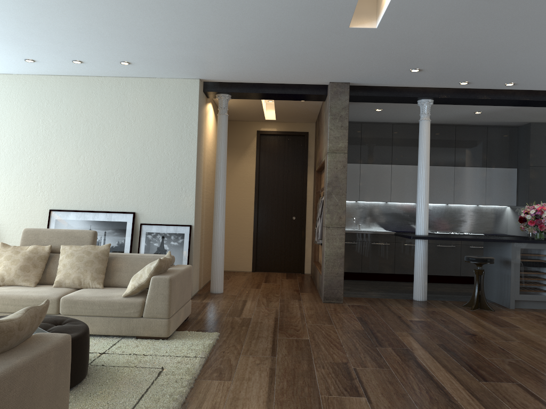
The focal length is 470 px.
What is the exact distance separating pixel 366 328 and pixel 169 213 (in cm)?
305

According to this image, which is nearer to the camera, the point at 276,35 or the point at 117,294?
the point at 117,294

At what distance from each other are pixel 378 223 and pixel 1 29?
23.1 ft

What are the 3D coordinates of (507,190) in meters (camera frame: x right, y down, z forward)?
(4.47, -0.27, 9.00)

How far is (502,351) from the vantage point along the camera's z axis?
4.29 metres

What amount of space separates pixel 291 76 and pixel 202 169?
1856mm

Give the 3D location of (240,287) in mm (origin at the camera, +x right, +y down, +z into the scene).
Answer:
(-516, 1304, 7439)

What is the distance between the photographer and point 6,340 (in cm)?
189

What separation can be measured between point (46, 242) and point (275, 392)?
10.3 ft

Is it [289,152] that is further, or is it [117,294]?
[289,152]

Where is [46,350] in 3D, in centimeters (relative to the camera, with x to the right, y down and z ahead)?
(-97, 62, 202)

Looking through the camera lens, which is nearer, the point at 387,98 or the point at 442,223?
the point at 387,98

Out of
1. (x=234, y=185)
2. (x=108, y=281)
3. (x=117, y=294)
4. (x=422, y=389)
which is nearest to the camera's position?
(x=422, y=389)

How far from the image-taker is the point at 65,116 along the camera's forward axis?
6.52 metres

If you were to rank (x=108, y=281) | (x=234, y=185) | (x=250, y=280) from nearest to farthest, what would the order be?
(x=108, y=281), (x=250, y=280), (x=234, y=185)

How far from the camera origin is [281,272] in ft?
31.1

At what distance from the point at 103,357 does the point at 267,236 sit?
5.88 meters

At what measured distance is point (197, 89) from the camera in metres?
6.48

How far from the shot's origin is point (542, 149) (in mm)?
8591

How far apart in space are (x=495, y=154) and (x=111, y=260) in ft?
24.2

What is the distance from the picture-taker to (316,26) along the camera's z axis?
14.9 feet

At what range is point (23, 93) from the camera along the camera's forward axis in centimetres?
654

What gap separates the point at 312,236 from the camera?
359 inches
